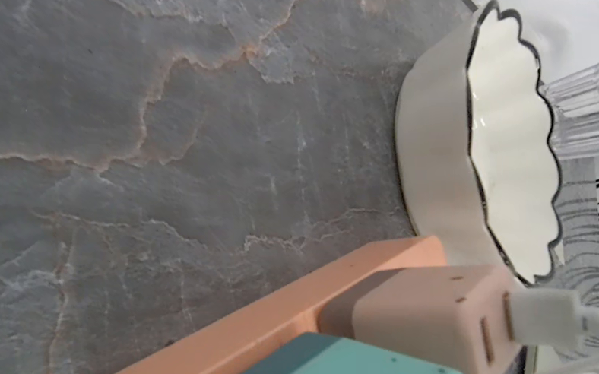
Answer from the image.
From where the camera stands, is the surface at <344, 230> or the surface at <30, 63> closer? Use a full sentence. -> Comparing how far the surface at <344, 230> and the surface at <30, 63> are from the camera, the nearer is the surface at <30, 63>.
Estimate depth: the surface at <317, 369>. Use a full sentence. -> In camera coordinates, the surface at <317, 369> has a depth of 0.116 m.
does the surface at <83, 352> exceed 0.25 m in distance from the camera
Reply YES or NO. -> NO.
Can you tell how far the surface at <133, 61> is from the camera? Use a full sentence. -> Along the camera's viewing axis, the surface at <133, 61> is 0.154 m out.
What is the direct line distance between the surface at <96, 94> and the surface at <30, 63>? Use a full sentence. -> Measured in 3D, the distance from the surface at <96, 94> to the surface at <30, 63> is 0.019 m.
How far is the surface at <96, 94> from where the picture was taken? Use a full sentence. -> The surface at <96, 94> appears at a camera distance of 0.142 m.
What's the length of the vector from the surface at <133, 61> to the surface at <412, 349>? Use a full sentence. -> The distance from the surface at <133, 61> to the surface at <412, 349> is 0.112 m.
